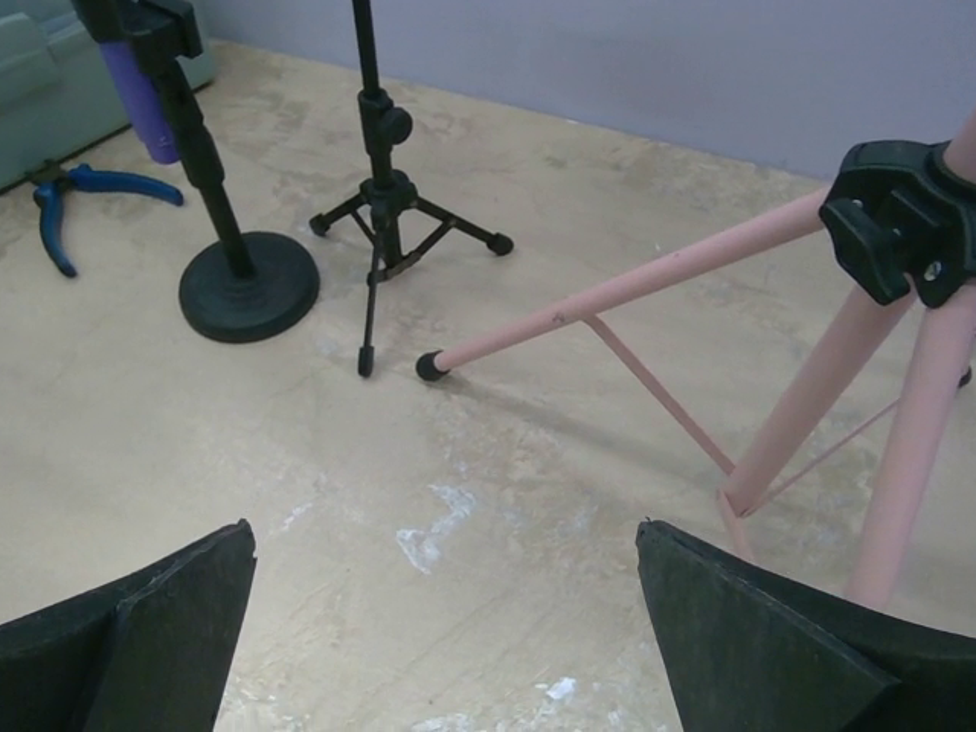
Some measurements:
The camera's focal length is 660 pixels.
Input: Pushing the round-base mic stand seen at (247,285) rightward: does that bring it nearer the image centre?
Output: Yes
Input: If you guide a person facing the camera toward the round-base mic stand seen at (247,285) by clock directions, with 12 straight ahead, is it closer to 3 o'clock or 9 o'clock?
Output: 3 o'clock
